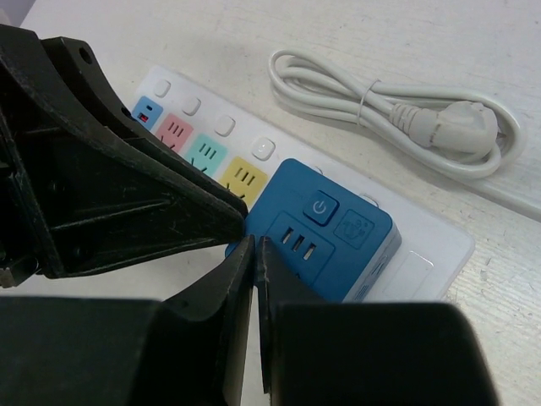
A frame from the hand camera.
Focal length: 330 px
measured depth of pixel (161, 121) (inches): 11.2
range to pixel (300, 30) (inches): 11.4
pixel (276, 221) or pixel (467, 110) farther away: pixel (467, 110)
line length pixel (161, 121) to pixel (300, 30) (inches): 5.7
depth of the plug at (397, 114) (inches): 7.9
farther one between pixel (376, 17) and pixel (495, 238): pixel (376, 17)
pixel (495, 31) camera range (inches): 8.8
